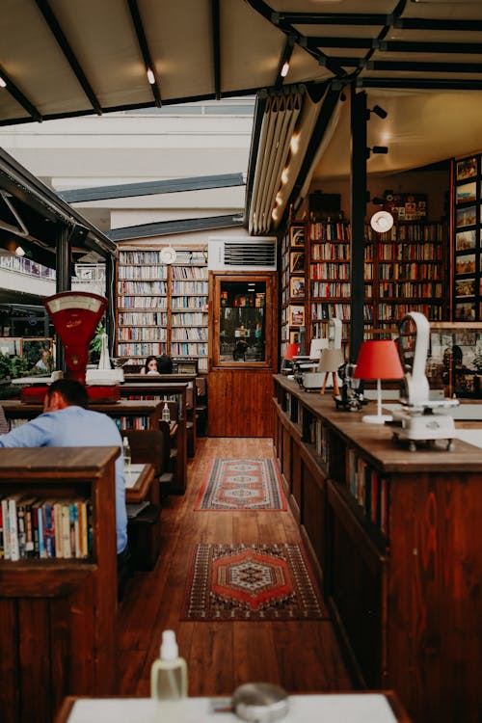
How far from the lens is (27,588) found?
2.03 metres

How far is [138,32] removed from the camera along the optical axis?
12.8 feet

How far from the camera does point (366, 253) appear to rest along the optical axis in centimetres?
848

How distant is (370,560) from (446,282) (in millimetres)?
6657

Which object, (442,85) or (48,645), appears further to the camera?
(442,85)

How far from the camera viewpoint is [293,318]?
8.50 meters

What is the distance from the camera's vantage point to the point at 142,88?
4746 mm

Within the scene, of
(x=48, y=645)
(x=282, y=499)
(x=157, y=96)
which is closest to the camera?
(x=48, y=645)

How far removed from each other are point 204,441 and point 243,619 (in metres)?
6.22

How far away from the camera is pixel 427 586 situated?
6.89 ft

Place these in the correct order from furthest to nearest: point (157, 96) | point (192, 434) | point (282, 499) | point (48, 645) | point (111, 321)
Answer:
point (111, 321), point (192, 434), point (282, 499), point (157, 96), point (48, 645)

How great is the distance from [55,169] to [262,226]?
419 cm

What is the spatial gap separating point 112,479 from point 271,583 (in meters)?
1.91

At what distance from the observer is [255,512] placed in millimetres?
5387

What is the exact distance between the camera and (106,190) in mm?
9469

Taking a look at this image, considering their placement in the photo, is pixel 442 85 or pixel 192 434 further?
pixel 192 434

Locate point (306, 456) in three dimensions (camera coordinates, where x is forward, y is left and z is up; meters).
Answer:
(4.11, -0.46, -0.67)

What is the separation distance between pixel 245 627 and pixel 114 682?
3.83 feet

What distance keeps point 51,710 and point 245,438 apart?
25.8 feet

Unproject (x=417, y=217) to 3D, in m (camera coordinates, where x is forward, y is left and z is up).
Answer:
(8.55, -2.61, 2.12)

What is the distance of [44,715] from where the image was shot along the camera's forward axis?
6.61 ft

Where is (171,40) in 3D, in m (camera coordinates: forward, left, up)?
(4.12, 0.50, 2.28)

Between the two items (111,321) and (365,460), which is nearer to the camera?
(365,460)
